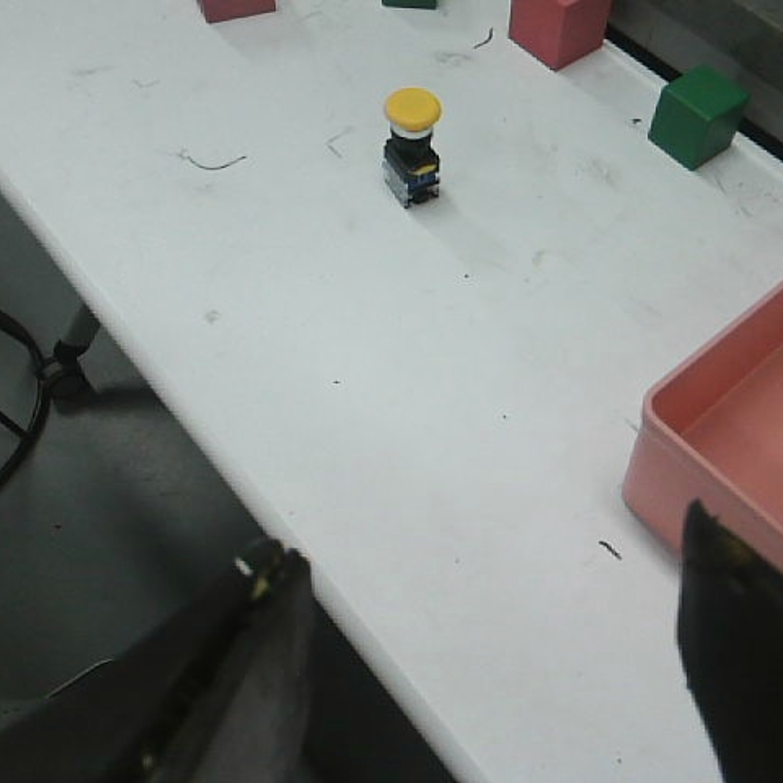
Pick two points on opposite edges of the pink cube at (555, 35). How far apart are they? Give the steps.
Physical size ≈ 7.9 cm
Edge pixels: (509, 35), (602, 35)
Size in the image = 602 - 509 = 93 px
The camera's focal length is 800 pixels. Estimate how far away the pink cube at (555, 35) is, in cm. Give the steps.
Depth = focal length × physical size / size in the image = 800 × 7.9 / 93 = 68.0 cm
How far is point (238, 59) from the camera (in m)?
0.657
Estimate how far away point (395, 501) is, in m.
0.455
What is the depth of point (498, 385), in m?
0.504
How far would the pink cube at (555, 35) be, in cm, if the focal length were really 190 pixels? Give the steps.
Depth = focal length × physical size / size in the image = 190 × 7.9 / 93 = 16.1 cm
